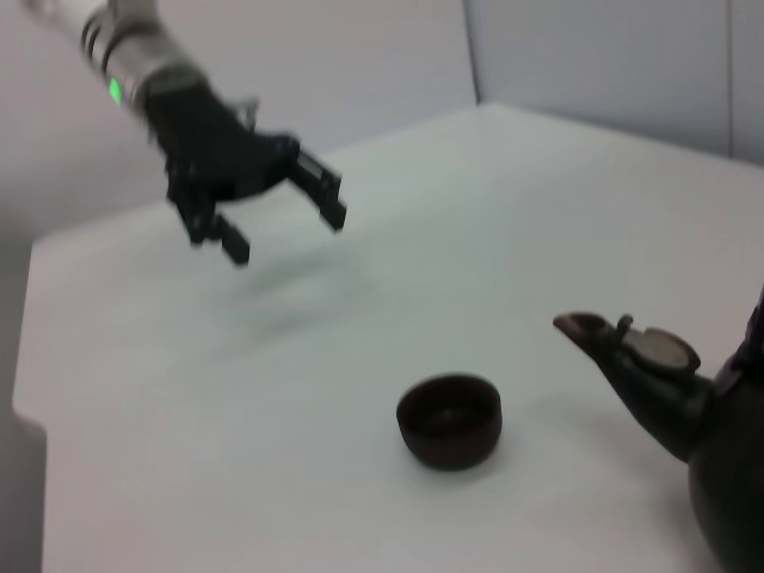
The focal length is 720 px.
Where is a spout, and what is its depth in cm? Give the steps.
Pixel: (646, 367)
Opposite edges: (617, 393), (680, 339)
Span in the image = sqrt((680 - 617)^2 + (393 - 339)^2) = 83 px
Actual span ≈ 3.3 cm
Depth = focal length * actual span / span in the image = 720 * 3.3 / 83 = 28.6 cm
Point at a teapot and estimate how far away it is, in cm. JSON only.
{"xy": [707, 420], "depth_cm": 26.5}
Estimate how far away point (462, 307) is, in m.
0.485
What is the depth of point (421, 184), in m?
0.712
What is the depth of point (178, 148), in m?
0.460
